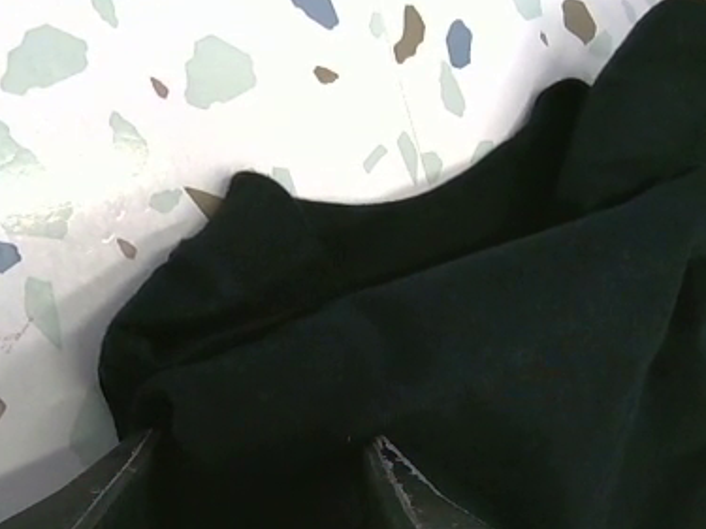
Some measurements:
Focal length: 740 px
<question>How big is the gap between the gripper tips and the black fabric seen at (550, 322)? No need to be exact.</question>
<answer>10 centimeters.</answer>
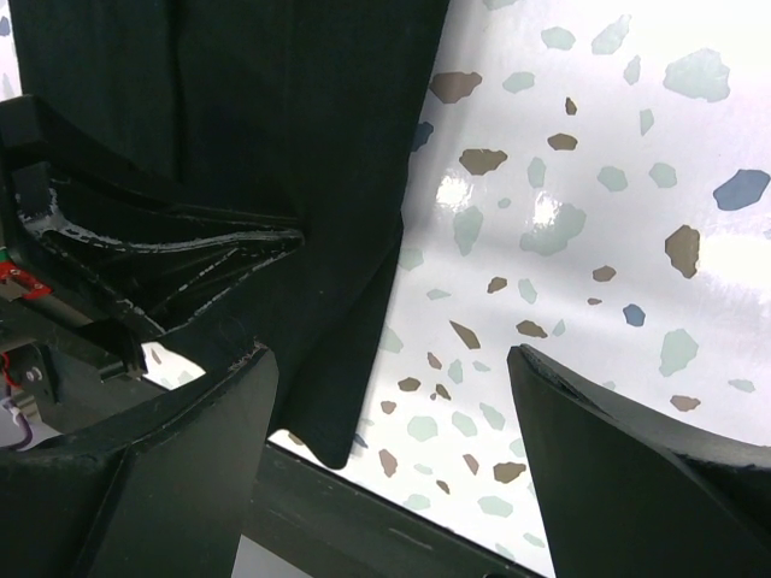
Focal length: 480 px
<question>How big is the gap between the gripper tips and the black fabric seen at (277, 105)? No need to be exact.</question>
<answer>14 centimeters.</answer>
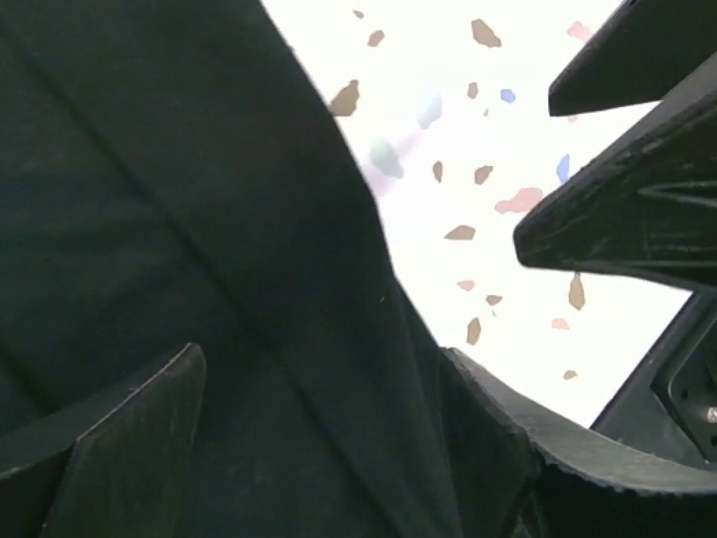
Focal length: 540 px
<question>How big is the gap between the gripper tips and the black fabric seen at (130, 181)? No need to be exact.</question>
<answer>10 centimeters.</answer>
